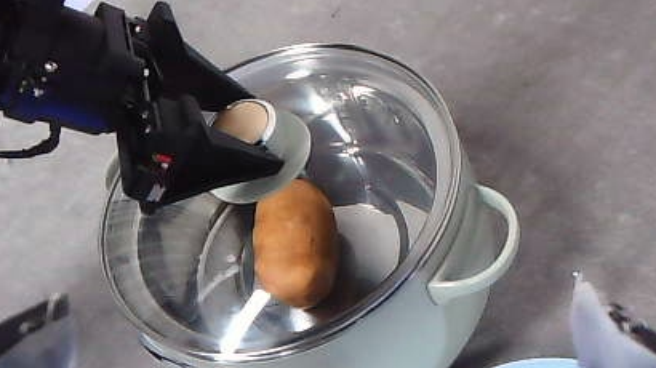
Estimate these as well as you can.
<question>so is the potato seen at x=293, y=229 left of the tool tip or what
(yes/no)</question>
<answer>Yes.</answer>
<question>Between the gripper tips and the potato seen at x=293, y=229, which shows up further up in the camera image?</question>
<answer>The potato seen at x=293, y=229.</answer>
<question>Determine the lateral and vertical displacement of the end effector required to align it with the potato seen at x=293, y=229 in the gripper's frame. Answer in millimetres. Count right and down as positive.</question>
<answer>-23, 131</answer>
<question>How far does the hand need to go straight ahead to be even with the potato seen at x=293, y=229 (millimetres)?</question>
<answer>310</answer>
